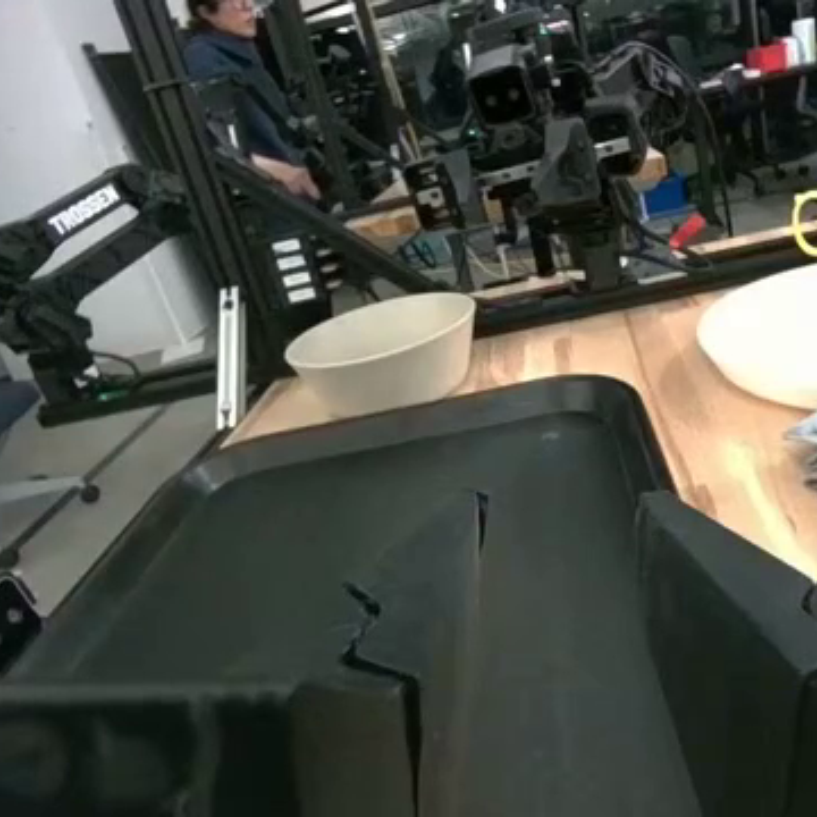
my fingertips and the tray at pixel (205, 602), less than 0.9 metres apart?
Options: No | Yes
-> Yes
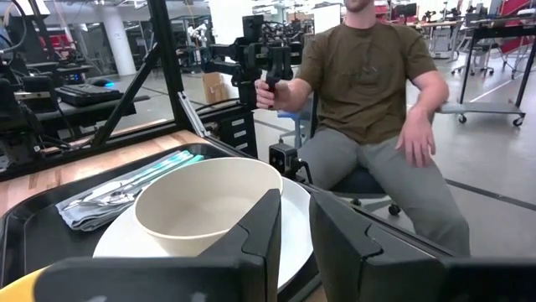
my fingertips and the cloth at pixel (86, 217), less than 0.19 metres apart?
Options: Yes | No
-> No
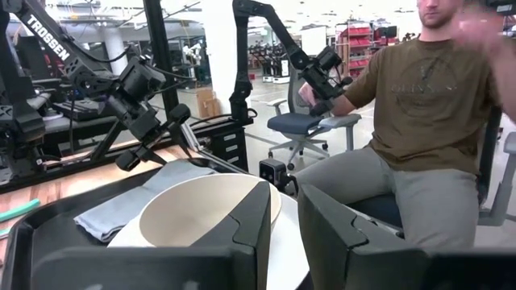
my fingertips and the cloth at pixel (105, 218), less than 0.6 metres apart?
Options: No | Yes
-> Yes
